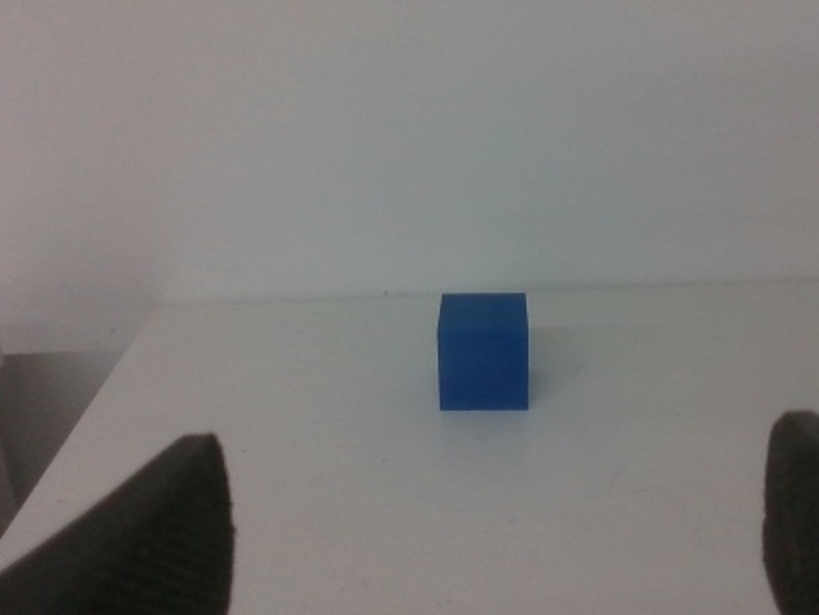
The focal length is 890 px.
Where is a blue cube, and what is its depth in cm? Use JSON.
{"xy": [482, 329], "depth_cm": 48.1}
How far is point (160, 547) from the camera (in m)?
0.095
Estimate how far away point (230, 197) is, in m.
0.618
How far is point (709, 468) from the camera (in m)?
0.451
